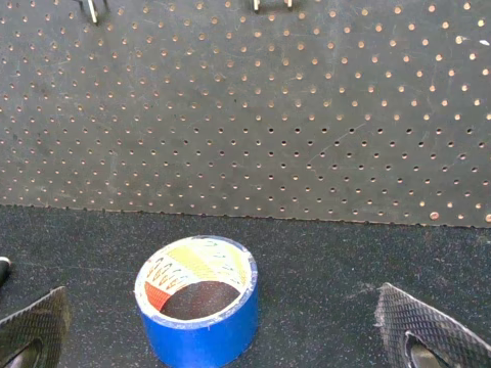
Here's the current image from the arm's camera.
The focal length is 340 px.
Operator: How far would my fingertips travel in a straight line to get to the tape roll? Give it in inches. Tell me briefly.
Robot: The tape roll is 5.0 inches away.
